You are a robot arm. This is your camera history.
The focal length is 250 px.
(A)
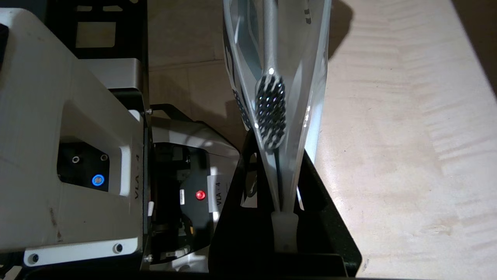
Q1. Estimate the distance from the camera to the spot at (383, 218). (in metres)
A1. 0.204 metres

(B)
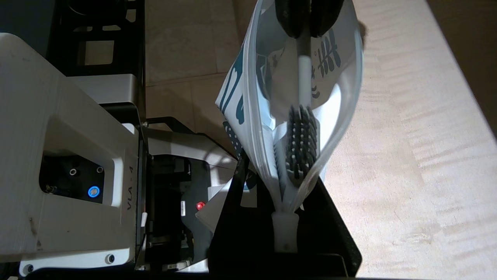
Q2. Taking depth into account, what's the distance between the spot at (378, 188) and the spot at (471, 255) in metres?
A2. 0.084 metres

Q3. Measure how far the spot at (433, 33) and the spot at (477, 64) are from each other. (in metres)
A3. 0.053 metres

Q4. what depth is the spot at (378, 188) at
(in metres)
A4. 0.214 metres

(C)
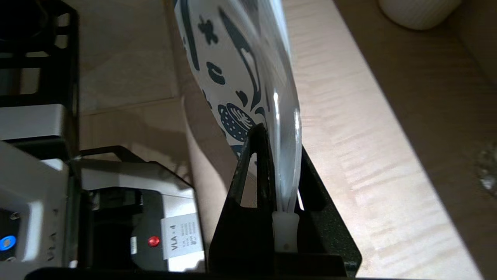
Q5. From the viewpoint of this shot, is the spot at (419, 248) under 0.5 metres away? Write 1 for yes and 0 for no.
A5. 1

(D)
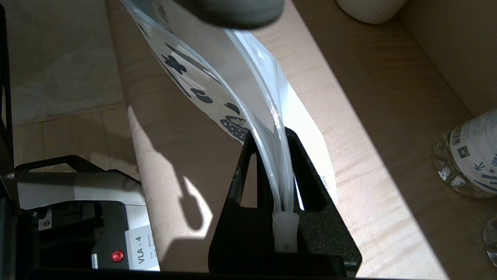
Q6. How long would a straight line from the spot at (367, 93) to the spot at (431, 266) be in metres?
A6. 0.168 metres

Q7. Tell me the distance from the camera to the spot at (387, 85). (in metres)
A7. 0.281 metres

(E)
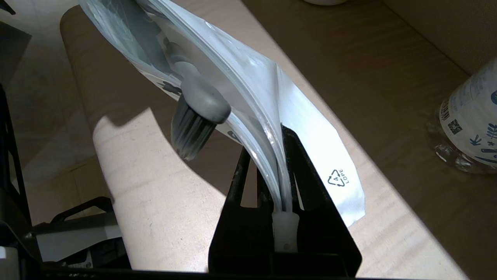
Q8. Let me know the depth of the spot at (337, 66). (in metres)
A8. 0.254 metres

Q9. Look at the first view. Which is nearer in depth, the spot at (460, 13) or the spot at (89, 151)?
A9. the spot at (460, 13)

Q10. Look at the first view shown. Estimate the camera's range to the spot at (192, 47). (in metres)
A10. 1.104 metres

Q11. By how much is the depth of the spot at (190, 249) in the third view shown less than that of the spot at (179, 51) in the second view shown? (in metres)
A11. 0.516 metres

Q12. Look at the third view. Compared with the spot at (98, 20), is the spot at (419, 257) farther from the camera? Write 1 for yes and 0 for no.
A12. 0

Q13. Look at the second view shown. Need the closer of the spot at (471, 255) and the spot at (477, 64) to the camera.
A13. the spot at (471, 255)

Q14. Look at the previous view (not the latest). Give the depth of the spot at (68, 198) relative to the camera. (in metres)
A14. 0.620 metres

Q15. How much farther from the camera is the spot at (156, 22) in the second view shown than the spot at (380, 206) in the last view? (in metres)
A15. 1.028 metres

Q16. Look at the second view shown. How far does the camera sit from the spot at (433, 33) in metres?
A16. 0.268 metres

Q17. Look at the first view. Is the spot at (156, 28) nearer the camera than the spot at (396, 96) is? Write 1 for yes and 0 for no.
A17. 0

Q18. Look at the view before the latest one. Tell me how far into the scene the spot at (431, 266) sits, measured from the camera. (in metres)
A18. 0.204 metres

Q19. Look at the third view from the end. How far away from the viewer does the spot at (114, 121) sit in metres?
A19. 1.019 metres

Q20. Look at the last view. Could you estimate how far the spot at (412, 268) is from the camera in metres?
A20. 0.174 metres

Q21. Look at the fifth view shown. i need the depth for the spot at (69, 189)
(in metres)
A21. 0.965 metres

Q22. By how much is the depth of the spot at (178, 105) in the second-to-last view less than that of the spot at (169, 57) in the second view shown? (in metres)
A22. 0.927 metres

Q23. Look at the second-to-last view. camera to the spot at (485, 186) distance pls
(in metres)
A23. 0.209 metres

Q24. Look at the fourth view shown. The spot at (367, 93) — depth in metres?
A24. 0.269 metres

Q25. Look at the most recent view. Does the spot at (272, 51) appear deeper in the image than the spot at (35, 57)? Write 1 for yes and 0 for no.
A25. 0

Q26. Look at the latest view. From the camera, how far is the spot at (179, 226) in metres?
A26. 0.187 metres

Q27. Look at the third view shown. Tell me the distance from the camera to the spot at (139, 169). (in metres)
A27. 0.707 metres

